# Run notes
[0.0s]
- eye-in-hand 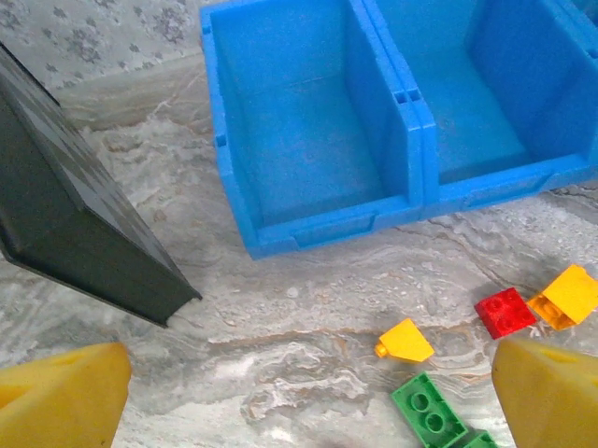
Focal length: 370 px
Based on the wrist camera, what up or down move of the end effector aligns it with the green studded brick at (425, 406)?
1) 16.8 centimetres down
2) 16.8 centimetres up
1

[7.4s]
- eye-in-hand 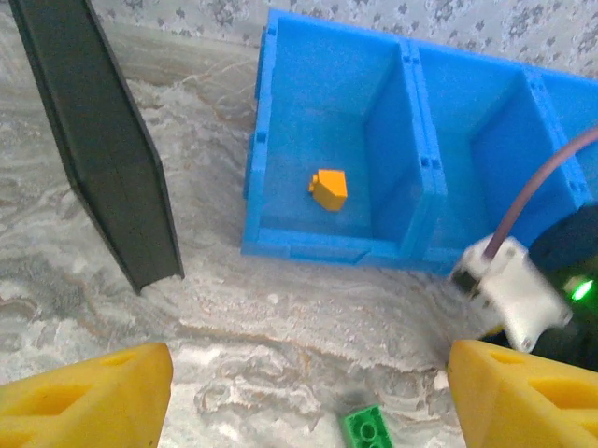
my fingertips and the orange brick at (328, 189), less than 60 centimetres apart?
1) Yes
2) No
1

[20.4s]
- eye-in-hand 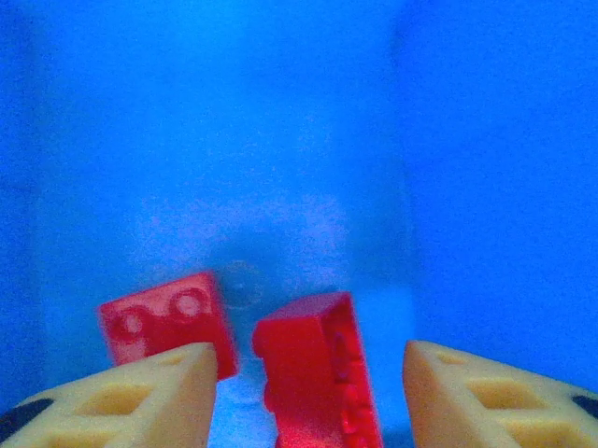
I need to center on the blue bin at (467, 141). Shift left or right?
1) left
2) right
2

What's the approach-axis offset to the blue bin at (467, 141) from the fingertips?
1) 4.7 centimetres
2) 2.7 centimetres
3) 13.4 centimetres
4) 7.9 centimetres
2

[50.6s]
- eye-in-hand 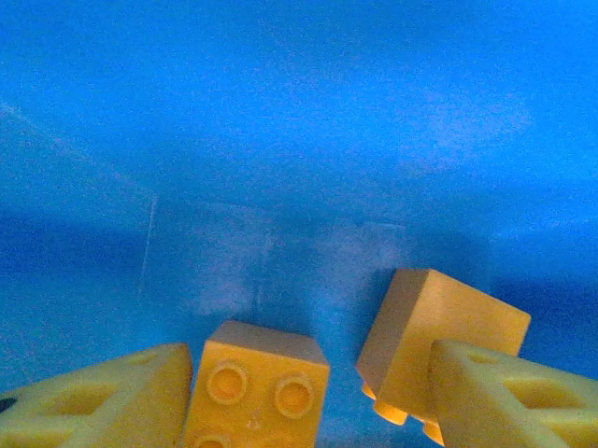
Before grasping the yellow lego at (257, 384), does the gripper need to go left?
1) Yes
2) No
1

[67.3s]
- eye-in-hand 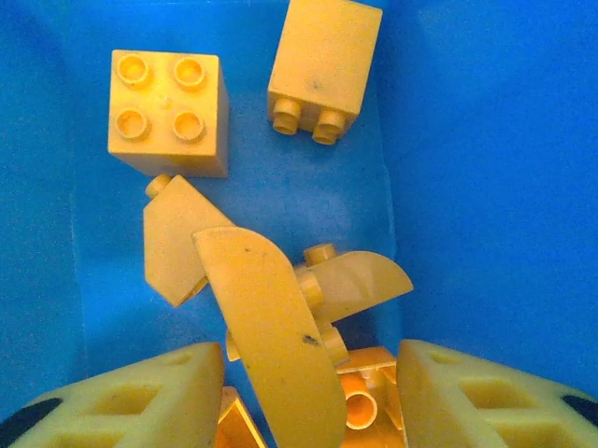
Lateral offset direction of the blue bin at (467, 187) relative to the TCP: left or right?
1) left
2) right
2

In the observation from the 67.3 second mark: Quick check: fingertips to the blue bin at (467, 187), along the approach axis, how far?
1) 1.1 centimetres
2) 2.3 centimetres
2

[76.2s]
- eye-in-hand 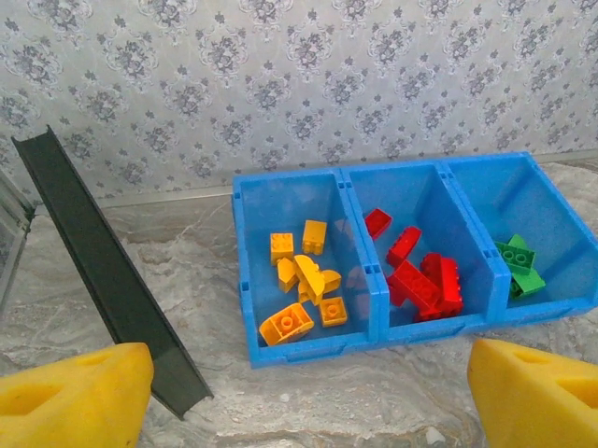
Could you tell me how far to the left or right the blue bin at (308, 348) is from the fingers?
0.2 centimetres right

